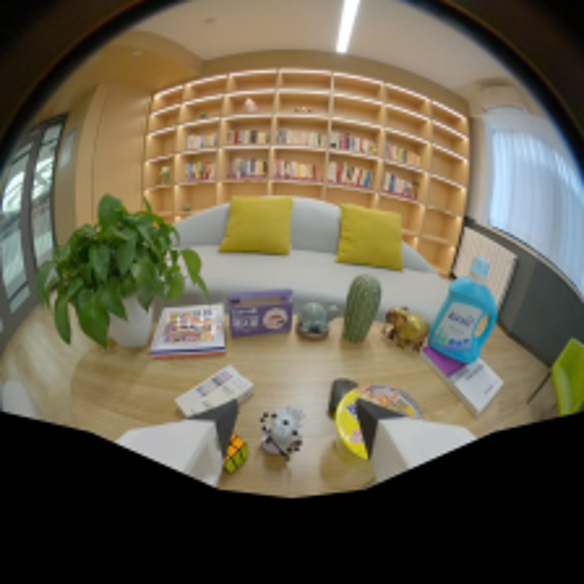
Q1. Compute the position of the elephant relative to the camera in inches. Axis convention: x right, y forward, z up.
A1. (2.1, 22.0, -2.3)

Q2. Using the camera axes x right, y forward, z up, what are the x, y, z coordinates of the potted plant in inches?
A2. (-12.9, 13.3, 1.0)

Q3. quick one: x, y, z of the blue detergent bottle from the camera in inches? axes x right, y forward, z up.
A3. (16.4, 17.2, -2.5)

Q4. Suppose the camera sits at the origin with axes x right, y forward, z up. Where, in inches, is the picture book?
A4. (-10.3, 21.0, -3.6)

